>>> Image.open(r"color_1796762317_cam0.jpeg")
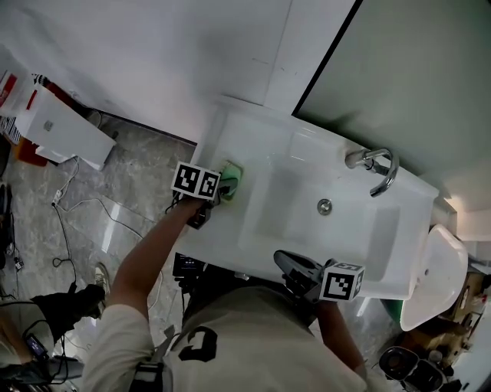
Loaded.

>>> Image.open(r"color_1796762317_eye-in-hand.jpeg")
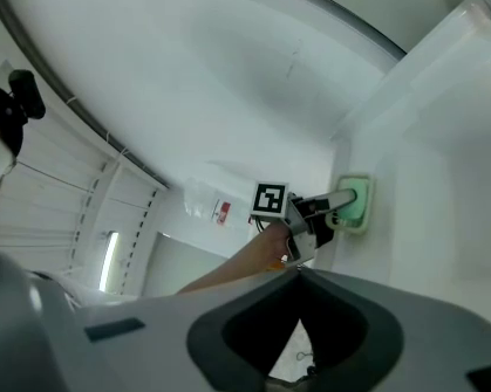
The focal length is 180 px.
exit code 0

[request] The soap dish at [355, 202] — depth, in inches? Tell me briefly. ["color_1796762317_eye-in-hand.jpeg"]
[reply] The camera is 11.4 inches from the soap dish at [355, 202].
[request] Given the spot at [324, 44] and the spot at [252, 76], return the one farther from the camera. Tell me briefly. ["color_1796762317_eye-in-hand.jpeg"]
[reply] I think the spot at [252, 76].
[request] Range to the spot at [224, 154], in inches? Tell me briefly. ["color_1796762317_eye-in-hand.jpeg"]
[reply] That's 42.9 inches.
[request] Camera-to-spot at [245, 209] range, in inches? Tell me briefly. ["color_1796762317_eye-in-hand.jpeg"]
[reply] The camera is 55.4 inches from the spot at [245, 209].
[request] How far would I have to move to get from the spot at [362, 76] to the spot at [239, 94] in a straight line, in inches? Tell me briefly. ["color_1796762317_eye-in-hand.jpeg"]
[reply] roughly 14.8 inches
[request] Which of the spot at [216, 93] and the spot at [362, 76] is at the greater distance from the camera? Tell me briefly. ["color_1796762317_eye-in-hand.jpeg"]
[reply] I'd go with the spot at [216, 93].
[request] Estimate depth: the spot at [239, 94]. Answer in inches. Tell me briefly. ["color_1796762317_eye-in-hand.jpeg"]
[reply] The depth is 20.9 inches.
